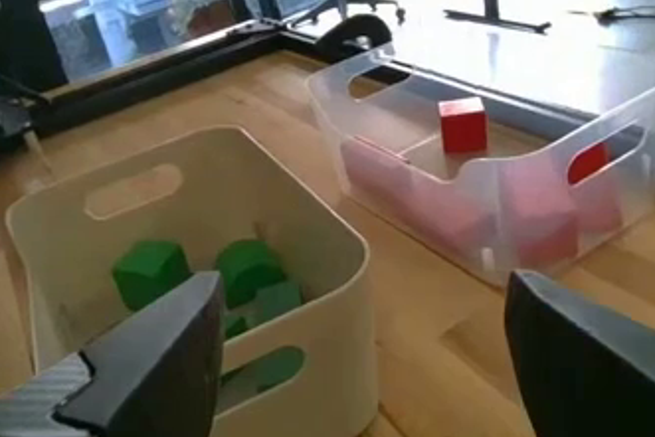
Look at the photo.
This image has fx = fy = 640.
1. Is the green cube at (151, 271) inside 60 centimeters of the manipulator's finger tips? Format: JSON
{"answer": true}
